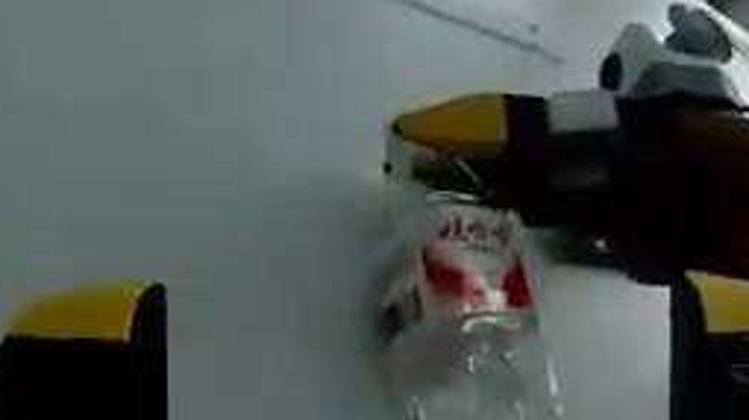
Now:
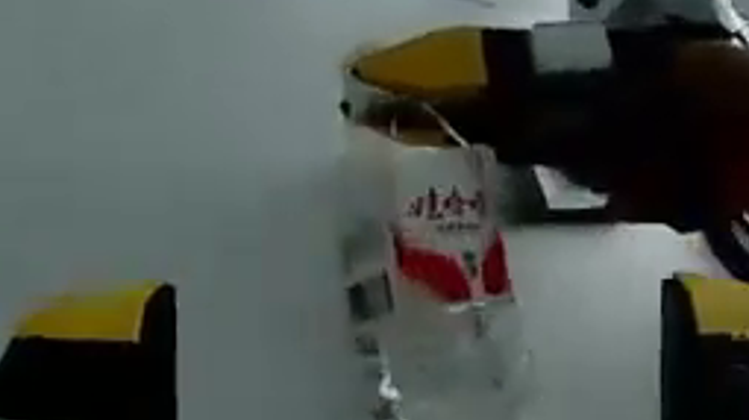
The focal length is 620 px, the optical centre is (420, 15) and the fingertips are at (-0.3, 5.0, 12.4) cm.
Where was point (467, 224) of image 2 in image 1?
[489, 247]
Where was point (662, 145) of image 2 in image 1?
[674, 204]
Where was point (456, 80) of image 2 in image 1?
[482, 136]
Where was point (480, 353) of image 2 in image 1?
[501, 363]
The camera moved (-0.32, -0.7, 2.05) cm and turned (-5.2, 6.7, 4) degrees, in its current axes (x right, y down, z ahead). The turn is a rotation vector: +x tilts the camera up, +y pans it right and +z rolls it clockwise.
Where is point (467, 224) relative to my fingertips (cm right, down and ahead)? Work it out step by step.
Same point in image 1: (489, 247)
Lens distortion: too large to triangulate
Estimated depth ≈ 21.1 cm
Right of the camera ≈ 1.7 cm
Down from the camera ≈ 7.4 cm
Offset = (right, down, depth) − fingertips = (1.7, 7.4, 21.1) − (-0.3, 5.0, 12.4) = (2.0, 2.4, 8.7) cm
Between the fingers? no
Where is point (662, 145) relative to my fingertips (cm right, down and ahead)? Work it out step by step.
Same point in image 1: (674, 204)
Lens distortion: too large to triangulate
Estimated depth ≈ 25.4 cm
Right of the camera ≈ 10.7 cm
Down from the camera ≈ 5.7 cm
Offset = (right, down, depth) − fingertips = (10.7, 5.7, 25.4) − (-0.3, 5.0, 12.4) = (11.0, 0.7, 13.0) cm
Between the fingers? no
